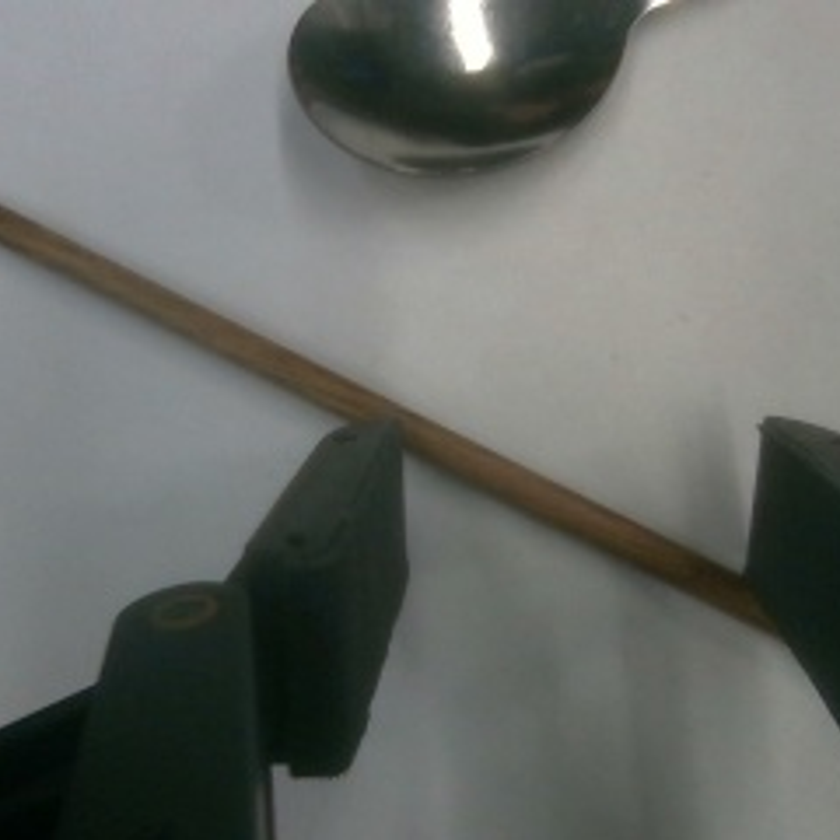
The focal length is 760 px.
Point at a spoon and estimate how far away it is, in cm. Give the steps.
Position in the image: (446, 85)
Edges: (295, 87), (607, 87)
Size in the image = 607 - 295 = 312 px
Real size: about 4.4 cm
Distance = focal length * real size / size in the image = 760 * 4.4 / 312 = 10.7 cm
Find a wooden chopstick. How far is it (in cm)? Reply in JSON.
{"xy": [523, 488], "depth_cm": 11.2}
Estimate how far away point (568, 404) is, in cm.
11.5
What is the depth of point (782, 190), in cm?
12.0
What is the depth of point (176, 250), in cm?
11.4
